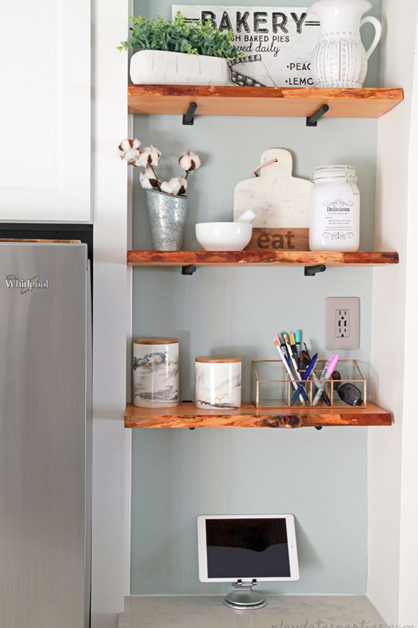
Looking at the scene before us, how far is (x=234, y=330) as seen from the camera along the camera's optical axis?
161cm

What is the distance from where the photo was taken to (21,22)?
4.66ft

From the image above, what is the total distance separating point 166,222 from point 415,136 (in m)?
0.61

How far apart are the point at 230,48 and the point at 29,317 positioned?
2.67 feet

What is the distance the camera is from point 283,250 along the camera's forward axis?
1.52 m

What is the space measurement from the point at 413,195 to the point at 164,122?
0.66 metres

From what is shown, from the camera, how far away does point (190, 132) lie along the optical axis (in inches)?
62.2

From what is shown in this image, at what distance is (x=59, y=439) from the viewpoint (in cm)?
118

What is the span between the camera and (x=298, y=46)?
5.17 ft

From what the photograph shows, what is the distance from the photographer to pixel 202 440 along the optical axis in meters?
1.60

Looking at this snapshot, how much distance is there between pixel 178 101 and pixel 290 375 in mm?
722

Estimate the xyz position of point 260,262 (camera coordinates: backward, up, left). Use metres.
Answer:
(-1.41, 0.12, -0.12)

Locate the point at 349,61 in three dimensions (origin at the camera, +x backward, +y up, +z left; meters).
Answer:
(-1.43, 0.60, -0.33)

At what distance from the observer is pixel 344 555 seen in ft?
5.30

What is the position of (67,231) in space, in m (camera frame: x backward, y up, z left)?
(-1.53, 0.21, 0.36)

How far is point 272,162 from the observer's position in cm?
158

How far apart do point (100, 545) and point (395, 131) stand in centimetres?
126

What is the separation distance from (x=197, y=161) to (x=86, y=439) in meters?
0.73
